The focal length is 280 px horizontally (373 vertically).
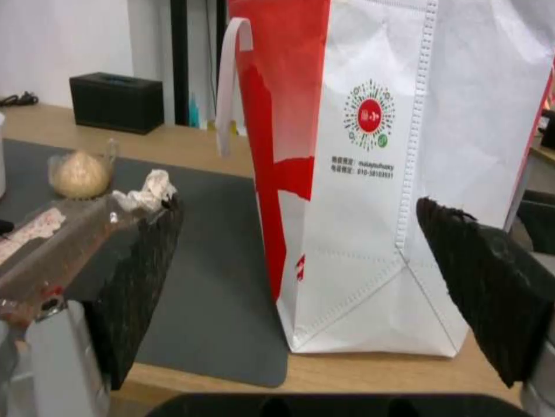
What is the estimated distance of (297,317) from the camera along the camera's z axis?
0.297 m

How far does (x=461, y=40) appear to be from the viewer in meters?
0.233

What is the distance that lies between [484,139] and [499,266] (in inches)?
8.42

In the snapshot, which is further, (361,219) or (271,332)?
(271,332)

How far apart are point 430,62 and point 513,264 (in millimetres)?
203

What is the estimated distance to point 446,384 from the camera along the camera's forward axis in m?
0.299

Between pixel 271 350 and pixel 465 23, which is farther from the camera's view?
pixel 271 350

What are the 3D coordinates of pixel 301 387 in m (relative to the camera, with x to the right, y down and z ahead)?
(0.023, 0.133, 0.281)

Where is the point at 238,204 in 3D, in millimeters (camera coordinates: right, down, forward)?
(-72, -5, 529)

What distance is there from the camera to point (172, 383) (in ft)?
0.882

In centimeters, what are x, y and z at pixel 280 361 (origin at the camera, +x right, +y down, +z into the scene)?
(0.3, 12.0, 29.8)

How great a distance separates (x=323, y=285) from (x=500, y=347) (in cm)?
20.6

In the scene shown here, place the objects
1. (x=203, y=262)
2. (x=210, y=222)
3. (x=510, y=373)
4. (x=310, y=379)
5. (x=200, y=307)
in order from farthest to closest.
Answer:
(x=210, y=222) > (x=203, y=262) > (x=200, y=307) > (x=310, y=379) > (x=510, y=373)

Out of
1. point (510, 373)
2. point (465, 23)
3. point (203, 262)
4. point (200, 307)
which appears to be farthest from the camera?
point (203, 262)

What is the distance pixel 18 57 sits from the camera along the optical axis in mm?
870

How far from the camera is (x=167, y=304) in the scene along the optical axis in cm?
33.5

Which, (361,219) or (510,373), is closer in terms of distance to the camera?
(510,373)

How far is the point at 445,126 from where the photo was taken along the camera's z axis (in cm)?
24.7

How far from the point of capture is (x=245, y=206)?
0.524m

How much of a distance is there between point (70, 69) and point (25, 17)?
0.482 feet

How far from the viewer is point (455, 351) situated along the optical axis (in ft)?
1.063

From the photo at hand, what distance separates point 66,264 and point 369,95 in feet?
1.276

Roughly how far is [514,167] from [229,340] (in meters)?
0.304
